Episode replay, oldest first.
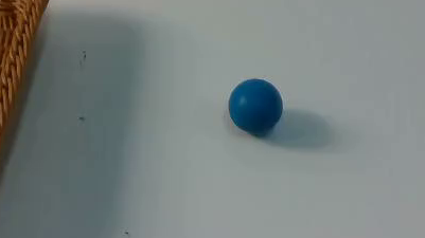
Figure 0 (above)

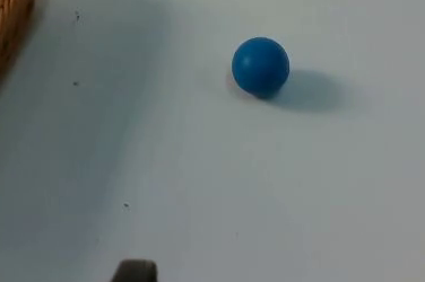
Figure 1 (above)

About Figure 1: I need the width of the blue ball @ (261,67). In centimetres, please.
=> 4.0 cm.
